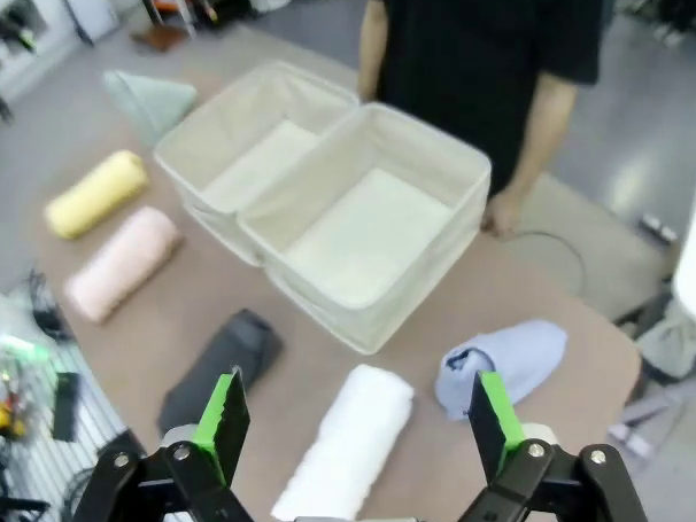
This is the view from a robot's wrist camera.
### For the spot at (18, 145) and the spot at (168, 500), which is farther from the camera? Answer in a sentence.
In terms of distance to the camera, between the spot at (18, 145) and the spot at (168, 500) the larger belongs to the spot at (18, 145).

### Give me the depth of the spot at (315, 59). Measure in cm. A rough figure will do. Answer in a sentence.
The depth at the spot at (315, 59) is 234 cm.

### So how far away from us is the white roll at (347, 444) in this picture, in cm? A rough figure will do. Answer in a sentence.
Looking through the camera, the white roll at (347, 444) is about 43 cm away.

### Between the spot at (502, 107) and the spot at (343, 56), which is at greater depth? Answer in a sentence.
Of the two, the spot at (502, 107) and the spot at (343, 56), the farther is the spot at (343, 56).

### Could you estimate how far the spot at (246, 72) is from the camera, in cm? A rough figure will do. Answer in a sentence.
Measured from the camera, the spot at (246, 72) is 235 cm away.

